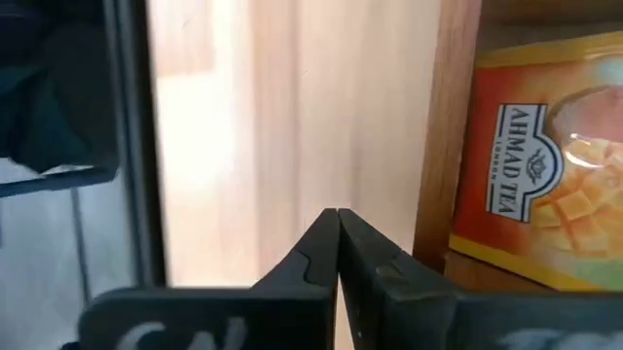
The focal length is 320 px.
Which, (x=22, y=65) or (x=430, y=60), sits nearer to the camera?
(x=430, y=60)

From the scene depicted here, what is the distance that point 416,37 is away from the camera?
0.114 metres

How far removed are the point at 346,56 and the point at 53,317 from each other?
1705mm

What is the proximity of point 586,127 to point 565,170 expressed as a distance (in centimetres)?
1.4

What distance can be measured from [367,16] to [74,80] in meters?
0.540

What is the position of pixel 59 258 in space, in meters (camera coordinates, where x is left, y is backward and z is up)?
(0.976, -1.219, -0.326)

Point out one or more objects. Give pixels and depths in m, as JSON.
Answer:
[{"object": "orange sachet", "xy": [531, 165], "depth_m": 0.104}]

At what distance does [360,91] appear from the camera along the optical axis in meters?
0.126

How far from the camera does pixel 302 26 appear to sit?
5.20 inches

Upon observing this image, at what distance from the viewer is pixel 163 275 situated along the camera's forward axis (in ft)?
0.640

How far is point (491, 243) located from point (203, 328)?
0.110 metres

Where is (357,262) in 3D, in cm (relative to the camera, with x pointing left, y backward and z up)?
(-1.1, -7.4, -2.1)

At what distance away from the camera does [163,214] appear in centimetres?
18.7

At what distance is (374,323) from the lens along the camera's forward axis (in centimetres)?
6.5

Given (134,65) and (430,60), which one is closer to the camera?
(430,60)

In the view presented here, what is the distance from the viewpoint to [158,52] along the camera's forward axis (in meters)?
0.169

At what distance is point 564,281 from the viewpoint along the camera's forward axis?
0.103 meters

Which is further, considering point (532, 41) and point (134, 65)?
point (134, 65)
